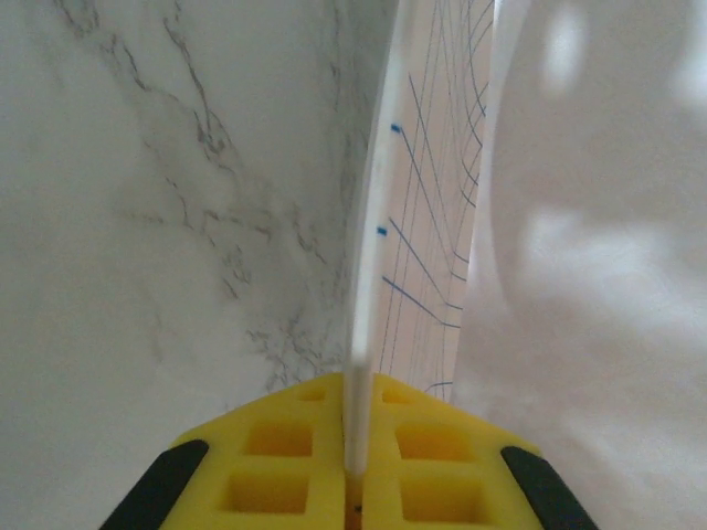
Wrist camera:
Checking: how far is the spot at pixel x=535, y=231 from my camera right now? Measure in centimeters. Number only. 31.3
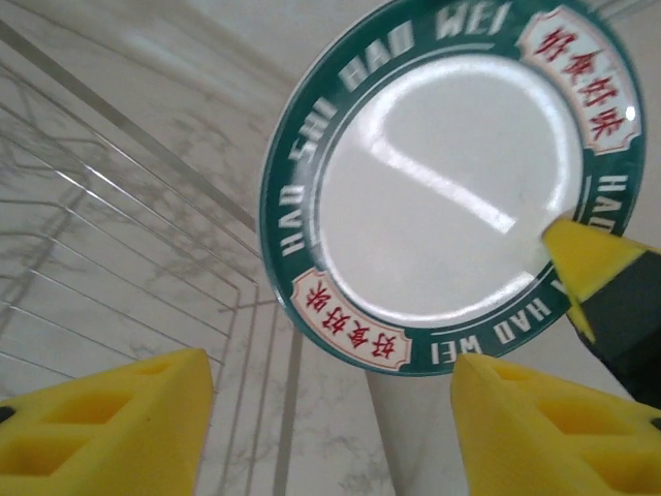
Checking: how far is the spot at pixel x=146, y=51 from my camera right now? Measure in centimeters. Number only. 46.6
